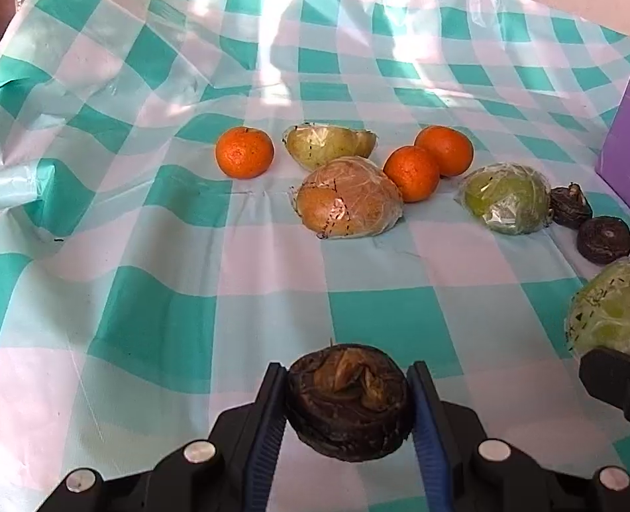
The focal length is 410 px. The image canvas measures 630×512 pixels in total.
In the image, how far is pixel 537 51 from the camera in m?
0.55

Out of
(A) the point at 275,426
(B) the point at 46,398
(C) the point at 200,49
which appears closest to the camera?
(A) the point at 275,426

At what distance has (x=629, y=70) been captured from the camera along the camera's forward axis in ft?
1.55

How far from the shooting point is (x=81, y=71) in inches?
11.64

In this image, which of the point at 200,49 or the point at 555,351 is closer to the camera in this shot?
the point at 555,351

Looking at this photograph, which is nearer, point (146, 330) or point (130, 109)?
point (146, 330)

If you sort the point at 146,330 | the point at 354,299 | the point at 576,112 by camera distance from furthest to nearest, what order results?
the point at 576,112, the point at 354,299, the point at 146,330

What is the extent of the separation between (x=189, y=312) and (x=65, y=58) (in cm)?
27.0

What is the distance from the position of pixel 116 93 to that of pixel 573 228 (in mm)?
422

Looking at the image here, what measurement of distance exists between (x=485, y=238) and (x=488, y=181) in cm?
4.0

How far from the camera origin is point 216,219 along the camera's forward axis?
0.25 m

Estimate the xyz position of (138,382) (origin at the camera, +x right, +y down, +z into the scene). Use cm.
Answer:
(-7.3, 5.0, 15.0)

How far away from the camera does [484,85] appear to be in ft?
1.72

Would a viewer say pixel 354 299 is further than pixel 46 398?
Yes

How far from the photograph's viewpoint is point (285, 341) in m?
0.18

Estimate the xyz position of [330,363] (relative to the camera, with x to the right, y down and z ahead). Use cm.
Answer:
(0.4, 2.9, 10.7)

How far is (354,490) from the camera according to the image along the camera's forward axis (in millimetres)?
131

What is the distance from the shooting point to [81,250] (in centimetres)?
21.7

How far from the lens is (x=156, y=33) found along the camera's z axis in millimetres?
366

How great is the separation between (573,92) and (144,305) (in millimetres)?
666

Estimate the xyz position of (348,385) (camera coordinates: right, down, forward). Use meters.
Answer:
(0.009, 0.034, 0.103)

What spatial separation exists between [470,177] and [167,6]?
1.402 feet

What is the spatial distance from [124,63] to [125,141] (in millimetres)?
82
